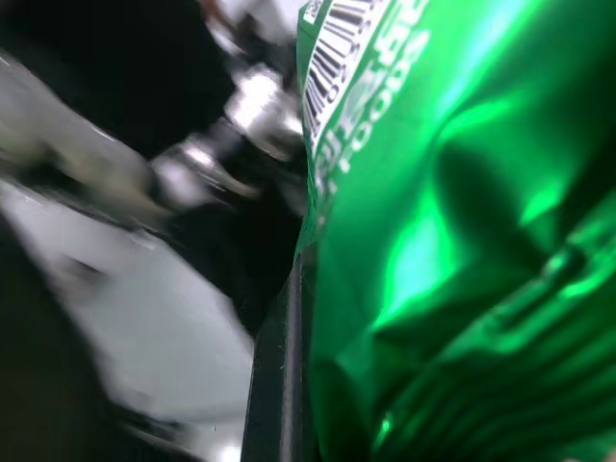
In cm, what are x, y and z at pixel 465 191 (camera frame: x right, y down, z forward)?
(2.7, -0.7, 6.4)

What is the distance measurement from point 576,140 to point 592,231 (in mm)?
14

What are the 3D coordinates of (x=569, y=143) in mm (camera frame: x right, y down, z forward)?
(41, -13, 58)

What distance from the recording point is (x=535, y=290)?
0.058 meters

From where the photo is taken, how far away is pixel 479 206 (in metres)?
0.062

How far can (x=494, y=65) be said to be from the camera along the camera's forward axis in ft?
0.211

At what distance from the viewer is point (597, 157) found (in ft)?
0.185

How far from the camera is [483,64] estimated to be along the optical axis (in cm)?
6.6

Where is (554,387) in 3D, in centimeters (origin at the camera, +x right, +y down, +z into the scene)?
(3.7, 2.3, 5.5)

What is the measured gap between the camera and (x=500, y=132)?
61 mm

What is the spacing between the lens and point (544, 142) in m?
0.058

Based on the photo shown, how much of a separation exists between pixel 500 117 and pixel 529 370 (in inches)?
1.55

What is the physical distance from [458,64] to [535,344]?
50mm

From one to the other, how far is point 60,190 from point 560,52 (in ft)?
1.139

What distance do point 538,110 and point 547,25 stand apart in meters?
0.014

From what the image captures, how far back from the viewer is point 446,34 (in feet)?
0.238

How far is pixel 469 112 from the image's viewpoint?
0.064 m

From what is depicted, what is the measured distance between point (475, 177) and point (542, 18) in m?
0.027
